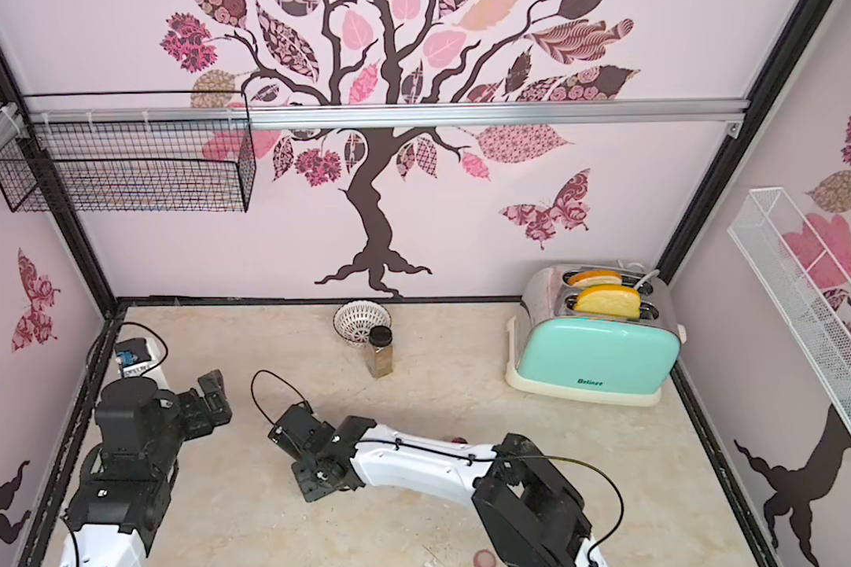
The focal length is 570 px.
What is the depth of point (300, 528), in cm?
91.8
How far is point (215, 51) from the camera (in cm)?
87.9
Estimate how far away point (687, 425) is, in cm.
103.1
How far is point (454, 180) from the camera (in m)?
1.059
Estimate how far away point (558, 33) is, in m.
0.866
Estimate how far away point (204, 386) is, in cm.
71.8
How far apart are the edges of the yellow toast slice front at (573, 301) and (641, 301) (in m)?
0.107
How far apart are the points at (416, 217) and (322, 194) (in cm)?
19.5
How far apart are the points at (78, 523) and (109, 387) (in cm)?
14.1
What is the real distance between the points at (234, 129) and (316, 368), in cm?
45.5
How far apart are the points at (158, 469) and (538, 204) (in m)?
0.865
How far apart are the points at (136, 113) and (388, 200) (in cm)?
46.3
